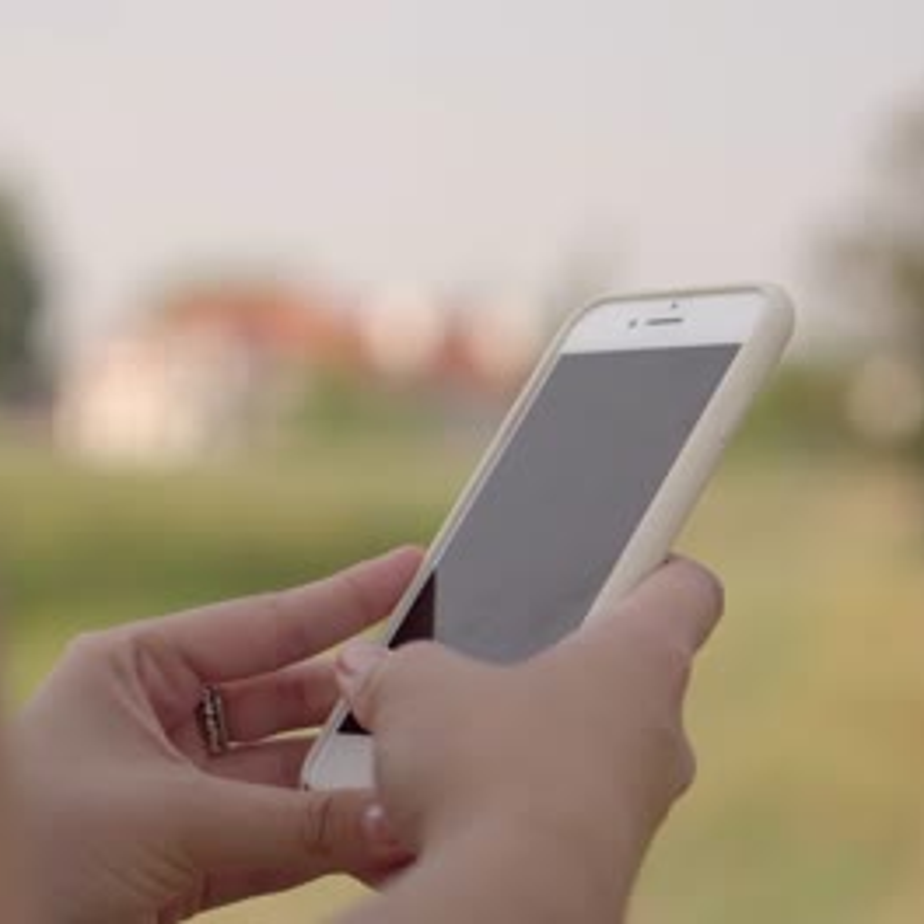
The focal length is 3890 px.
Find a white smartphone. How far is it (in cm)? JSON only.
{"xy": [582, 481], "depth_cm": 83.4}
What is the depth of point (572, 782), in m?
0.689
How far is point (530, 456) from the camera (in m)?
0.859
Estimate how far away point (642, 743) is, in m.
0.704
